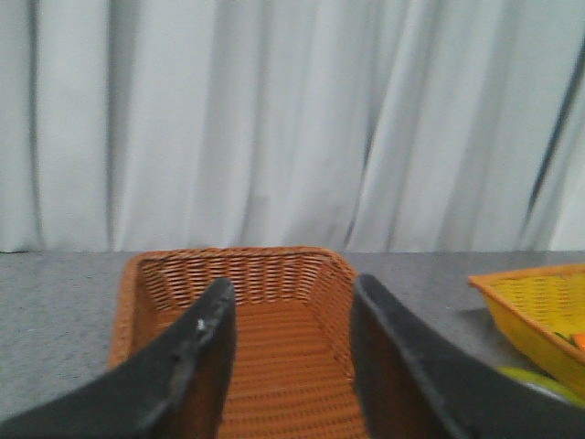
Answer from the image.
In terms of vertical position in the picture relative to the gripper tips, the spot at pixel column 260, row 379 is further down.
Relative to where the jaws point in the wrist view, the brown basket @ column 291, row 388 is 225 mm down.
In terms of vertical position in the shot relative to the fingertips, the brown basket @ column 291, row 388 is further down.
